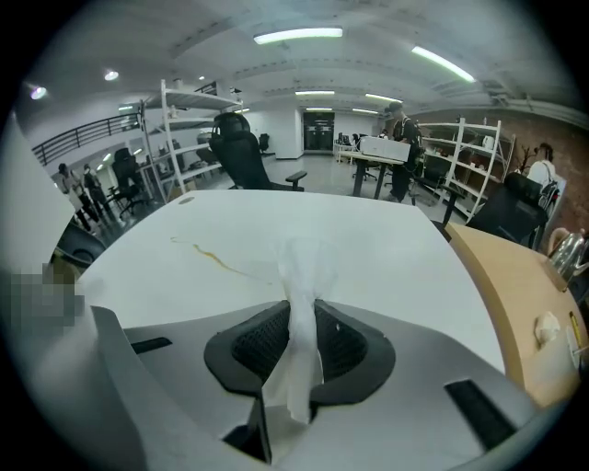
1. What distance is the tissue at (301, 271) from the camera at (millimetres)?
The z-distance from the camera to the tissue at (301, 271) is 140 mm.
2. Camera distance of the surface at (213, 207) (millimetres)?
The camera is separated from the surface at (213, 207) by 318 mm.
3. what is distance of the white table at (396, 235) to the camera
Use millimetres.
The white table at (396, 235) has a depth from the camera of 216 mm.
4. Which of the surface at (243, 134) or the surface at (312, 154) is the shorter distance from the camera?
Of the surface at (243, 134) and the surface at (312, 154), the one in front from the camera's view is the surface at (243, 134).
